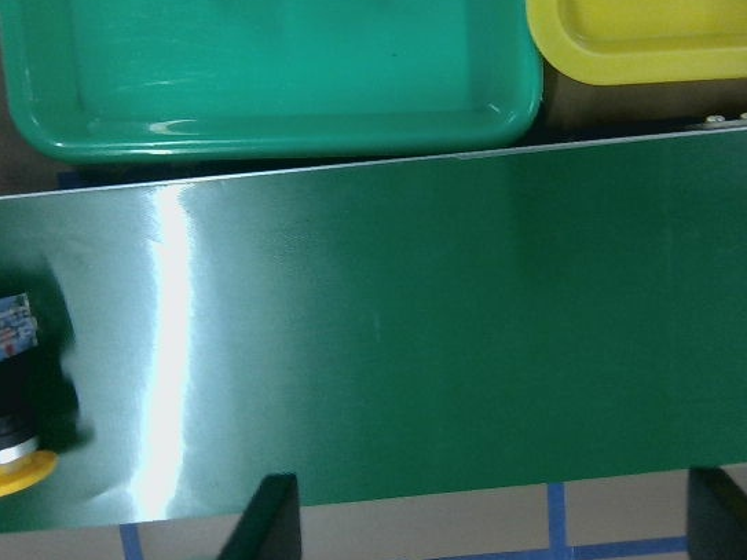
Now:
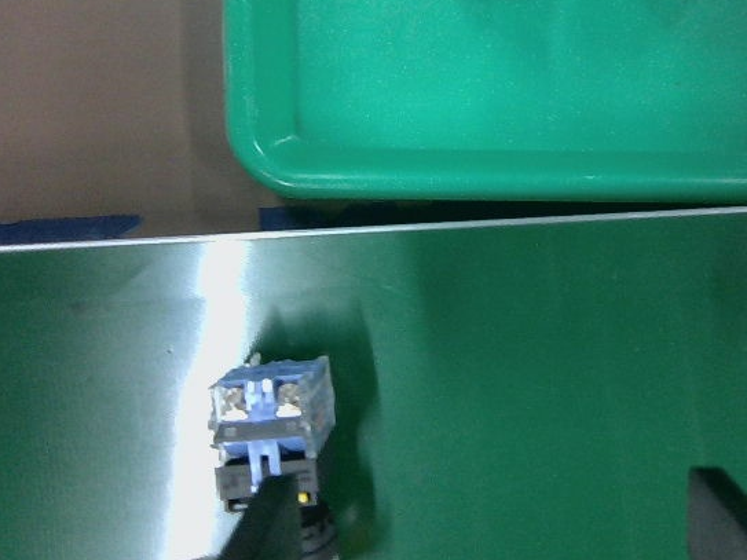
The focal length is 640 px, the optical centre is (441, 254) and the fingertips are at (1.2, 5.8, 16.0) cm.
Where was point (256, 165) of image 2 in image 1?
[33, 138]
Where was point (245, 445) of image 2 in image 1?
out of view
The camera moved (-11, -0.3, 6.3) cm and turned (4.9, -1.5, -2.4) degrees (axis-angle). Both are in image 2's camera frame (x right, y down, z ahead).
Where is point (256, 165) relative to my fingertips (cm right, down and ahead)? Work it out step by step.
Match in image 1: (33, 138)
Lens distortion: small
With the camera's turn undone = (33, 138) rotated by (-4.9, 1.5, 2.4) degrees = (65, 179)
Disparity in x = 65 − 256 = -191 px
Pixels from centre = 65 − 441 = -376 px
Depth = (focal length × move right − pixels from centre × move ahead) ÷ disparity = (640 × (-11) − (-376) × 6.3) ÷ (-191) = (-7040 − (-2368.8)) ÷ (-191) = -4671.2 ÷ (-191) = 24.5 cm
Right of the camera = (x − centre x) × depth ÷ focal length = (256 − 441) × 24.5 ÷ 640 = -7.1 cm
Down from the camera = (y − centre y) × depth ÷ focal length = (165 − 254) × 24.5 ÷ 640 = -3.4 cm
From the fingertips = (right, down, depth) − fingertips = (-7.1, -3.4, 24.5) − (1.2, 5.8, 16.0) = (-8.3, -9.2, 8.5) cm
If I closed now, would that point be between the fingertips? no
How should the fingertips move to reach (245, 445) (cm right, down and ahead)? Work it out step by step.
Match in image 1: out of view, so can't triangulate
Depth by eye ≈ 18.0 cm
Right of the camera = (x − centre x) × depth ÷ focal length = (245 − 441) × 18.0 ÷ 640 = -5.5 cm
Down from the camera = (y − centre y) × depth ÷ focal length = (445 − 254) × 18.0 ÷ 640 = 5.4 cm
From the fingertips = (right, down, depth) − fingertips = (-5.5, 5.4, 18.0) − (1.2, 5.8, 16.0) = (-6.7, -0.4, 2.0) cm
If I closed now, would that point be between the fingertips? no
